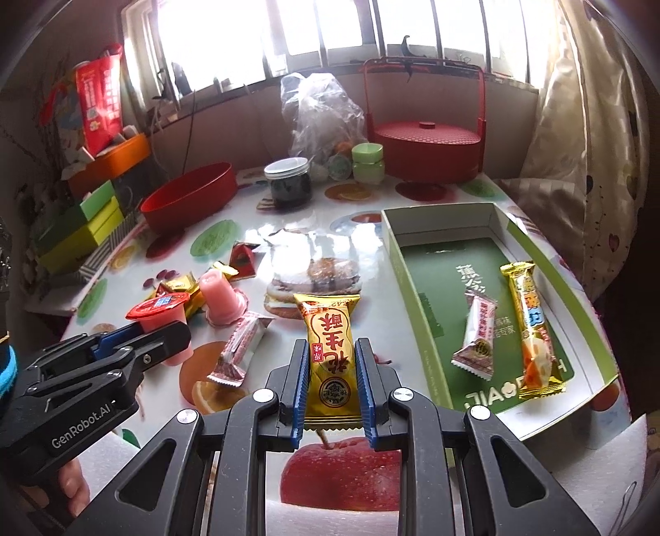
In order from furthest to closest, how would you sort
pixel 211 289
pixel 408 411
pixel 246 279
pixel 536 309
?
pixel 246 279 → pixel 211 289 → pixel 536 309 → pixel 408 411

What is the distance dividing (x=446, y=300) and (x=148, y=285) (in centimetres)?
37.5

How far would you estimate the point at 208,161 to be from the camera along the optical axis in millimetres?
596

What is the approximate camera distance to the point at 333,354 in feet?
0.37

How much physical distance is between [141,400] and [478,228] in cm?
42.1

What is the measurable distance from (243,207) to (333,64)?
1.380 feet

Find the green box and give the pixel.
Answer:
[427, 317]

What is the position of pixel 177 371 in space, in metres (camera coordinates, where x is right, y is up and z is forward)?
(-0.142, -0.085, 0.195)

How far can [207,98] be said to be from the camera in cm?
48.4

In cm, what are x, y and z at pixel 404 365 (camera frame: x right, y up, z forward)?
(5.5, -6.3, 17.4)

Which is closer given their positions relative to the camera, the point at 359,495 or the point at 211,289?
the point at 359,495

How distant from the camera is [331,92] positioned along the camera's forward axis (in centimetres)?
36.8

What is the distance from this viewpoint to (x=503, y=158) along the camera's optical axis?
51.4 cm

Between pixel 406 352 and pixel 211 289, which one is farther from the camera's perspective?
pixel 211 289

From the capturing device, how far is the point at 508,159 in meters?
0.51

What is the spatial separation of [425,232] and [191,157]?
2.164 ft

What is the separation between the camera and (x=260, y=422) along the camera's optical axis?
0.07m

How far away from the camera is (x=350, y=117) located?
0.38 m
